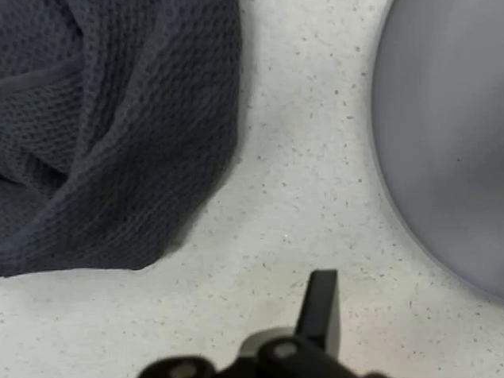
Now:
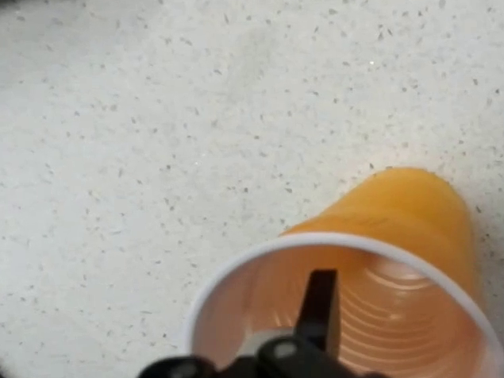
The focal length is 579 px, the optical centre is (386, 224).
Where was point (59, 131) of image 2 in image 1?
[117, 329]
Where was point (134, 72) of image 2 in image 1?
[182, 307]
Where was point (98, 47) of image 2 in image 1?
[159, 290]
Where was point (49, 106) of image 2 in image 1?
[113, 315]
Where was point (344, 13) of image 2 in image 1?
hidden
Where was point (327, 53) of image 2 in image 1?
hidden
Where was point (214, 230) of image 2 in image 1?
out of view
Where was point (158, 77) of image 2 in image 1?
[199, 312]
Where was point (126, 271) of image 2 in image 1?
out of view
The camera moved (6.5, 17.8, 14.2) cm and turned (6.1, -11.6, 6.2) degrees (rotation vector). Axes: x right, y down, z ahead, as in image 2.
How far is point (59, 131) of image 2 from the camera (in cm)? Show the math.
Match in image 1: (117, 329)
Lens distortion: small
With the camera's turn undone = (117, 329) rotated by (-6.1, 11.6, -6.2) degrees = (259, 406)
Disparity in y = 406 - 131 = 275 px
Pixels from centre = 406 - 224 = 182 px
Depth = (focal length * move down - pixels from centre * move ahead) / disparity = (579 * 17.8 - 182 * 14.2) / 275 = (10306.2 - 2584.4) / 275 = 7721.8 / 275 = 28.1 cm
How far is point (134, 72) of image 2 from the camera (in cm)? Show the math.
Match in image 1: (182, 307)
Lens distortion: small
With the camera's turn undone = (182, 307) rotated by (-6.1, 11.6, -6.2) degrees = (316, 381)
Disparity in y = 381 - 72 = 309 px
Pixels from centre = 381 - 224 = 157 px
Depth = (focal length * move down - pixels from centre * move ahead) / disparity = (579 * 17.8 - 157 * 14.2) / 309 = (10306.2 - 2229.4) / 309 = 8076.8 / 309 = 26.1 cm
